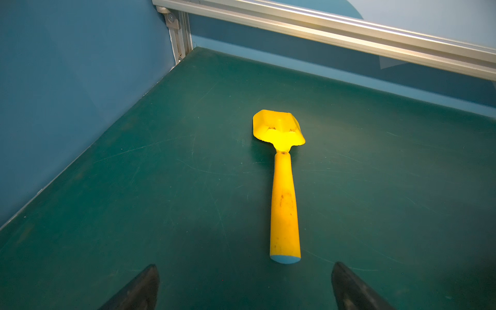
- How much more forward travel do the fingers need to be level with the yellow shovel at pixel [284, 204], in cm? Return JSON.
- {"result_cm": 6.4}
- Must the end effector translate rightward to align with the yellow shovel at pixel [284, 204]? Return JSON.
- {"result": true}
